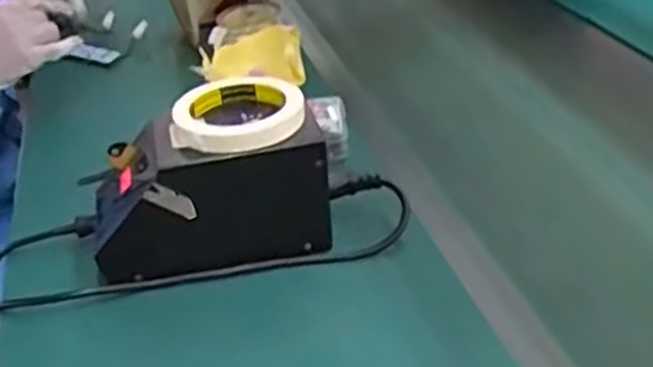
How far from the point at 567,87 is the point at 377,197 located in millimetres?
312

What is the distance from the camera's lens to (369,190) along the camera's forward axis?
2.183 feet

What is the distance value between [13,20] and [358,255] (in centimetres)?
50.9

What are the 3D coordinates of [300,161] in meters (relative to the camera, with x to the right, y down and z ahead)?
(-0.020, -0.016, 0.596)

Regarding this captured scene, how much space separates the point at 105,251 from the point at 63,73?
557mm

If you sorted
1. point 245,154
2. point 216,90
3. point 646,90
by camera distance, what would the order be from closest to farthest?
1. point 245,154
2. point 216,90
3. point 646,90

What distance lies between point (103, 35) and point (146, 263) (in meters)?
0.579

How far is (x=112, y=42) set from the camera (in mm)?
1116

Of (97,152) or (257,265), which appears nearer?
(257,265)

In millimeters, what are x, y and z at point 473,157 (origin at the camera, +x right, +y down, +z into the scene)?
(146, -26, 800)

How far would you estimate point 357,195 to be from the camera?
26.18 inches

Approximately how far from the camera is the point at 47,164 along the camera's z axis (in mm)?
1207

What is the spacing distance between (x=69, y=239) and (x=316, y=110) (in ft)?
0.905

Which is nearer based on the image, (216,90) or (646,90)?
(216,90)

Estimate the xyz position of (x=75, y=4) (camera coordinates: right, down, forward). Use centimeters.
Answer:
(-36.0, -25.7, 112.2)

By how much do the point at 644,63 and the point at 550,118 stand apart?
149 mm

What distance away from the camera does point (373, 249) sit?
63.4 centimetres

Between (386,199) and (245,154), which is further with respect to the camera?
(386,199)

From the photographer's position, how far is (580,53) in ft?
3.005

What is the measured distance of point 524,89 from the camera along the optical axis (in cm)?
87.8

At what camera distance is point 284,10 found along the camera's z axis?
1.071 meters

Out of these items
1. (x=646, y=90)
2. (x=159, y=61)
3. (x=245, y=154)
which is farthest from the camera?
(x=159, y=61)

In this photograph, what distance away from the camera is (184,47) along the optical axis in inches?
42.90
